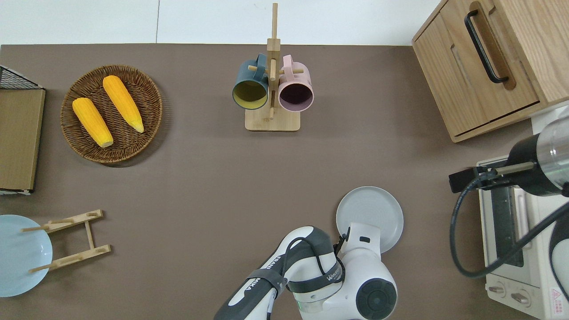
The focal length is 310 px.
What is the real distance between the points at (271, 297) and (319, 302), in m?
0.11
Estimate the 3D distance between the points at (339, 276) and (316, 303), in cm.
6.3
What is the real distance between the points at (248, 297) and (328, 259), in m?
0.16
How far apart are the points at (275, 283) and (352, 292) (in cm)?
13.1
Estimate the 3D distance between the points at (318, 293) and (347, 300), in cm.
5.1
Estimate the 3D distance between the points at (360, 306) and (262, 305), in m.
0.16
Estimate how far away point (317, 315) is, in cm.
53.3
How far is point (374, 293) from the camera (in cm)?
49.4
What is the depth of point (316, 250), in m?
0.53
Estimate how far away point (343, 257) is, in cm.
62.5
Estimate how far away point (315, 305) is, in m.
0.53
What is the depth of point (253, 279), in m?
0.49
